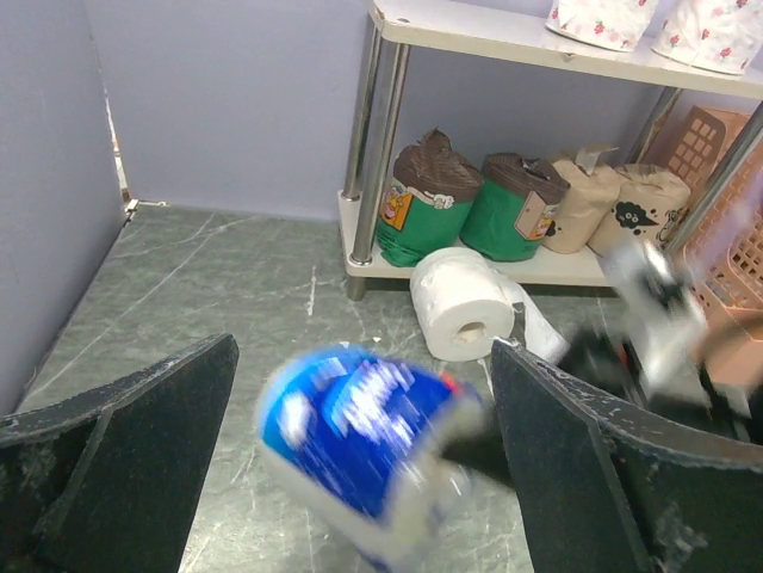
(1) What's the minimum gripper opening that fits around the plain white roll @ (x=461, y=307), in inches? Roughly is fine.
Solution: Probably around 4 inches.
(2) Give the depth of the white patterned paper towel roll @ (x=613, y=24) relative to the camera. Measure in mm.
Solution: Roughly 504 millimetres.
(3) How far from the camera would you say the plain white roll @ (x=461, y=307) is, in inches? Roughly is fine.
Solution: It's roughly 21 inches from the lens.
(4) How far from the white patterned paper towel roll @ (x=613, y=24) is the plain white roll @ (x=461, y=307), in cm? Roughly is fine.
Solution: Roughly 35 centimetres.
